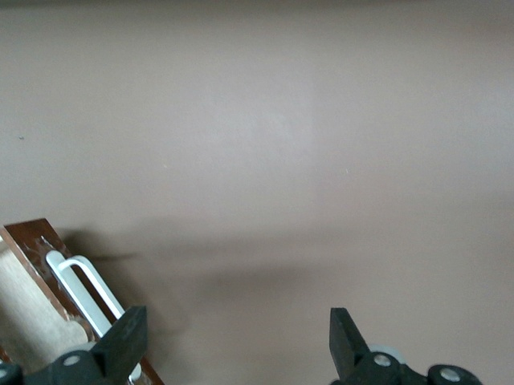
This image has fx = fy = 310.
Is the target, the handle located at (82, 289), left or right of where the fingers are? -> Aligning the TCP with the handle located at (82, 289) requires a shift to the left.
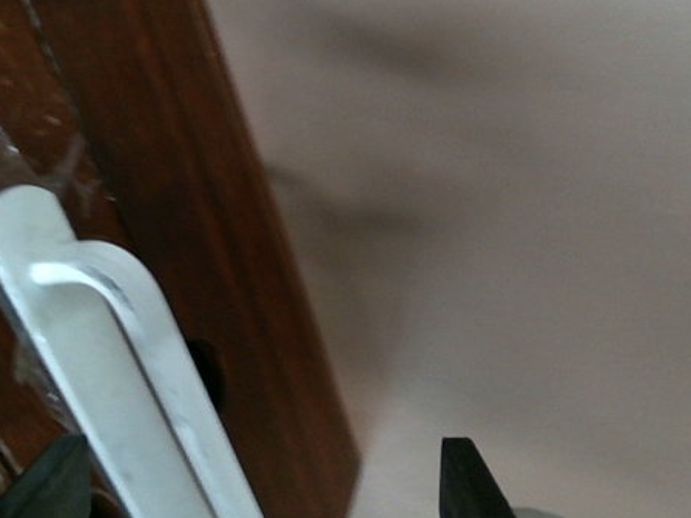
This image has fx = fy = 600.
Is the target, the white bar handle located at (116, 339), left or right of where the fingers are? -> Aligning the TCP with the white bar handle requires a shift to the left.
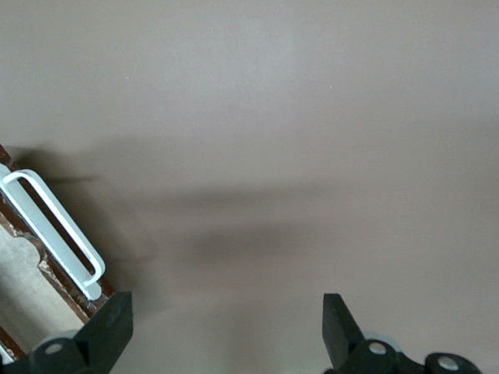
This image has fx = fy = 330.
Is the target, the handle located at (51, 223), left or right of where the fingers are? -> Aligning the TCP with the handle located at (51, 223) requires a shift to the left.
